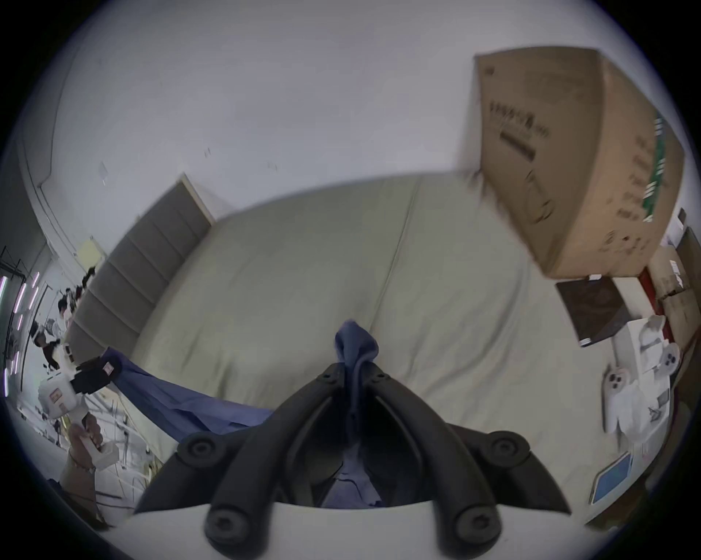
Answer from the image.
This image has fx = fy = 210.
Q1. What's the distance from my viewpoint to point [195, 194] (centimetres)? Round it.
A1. 96

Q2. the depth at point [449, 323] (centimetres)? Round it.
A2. 35

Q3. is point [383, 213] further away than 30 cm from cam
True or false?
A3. true

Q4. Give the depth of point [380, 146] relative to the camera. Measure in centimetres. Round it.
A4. 72

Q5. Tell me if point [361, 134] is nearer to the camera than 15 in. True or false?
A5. false

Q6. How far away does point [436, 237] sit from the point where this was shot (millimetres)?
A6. 496

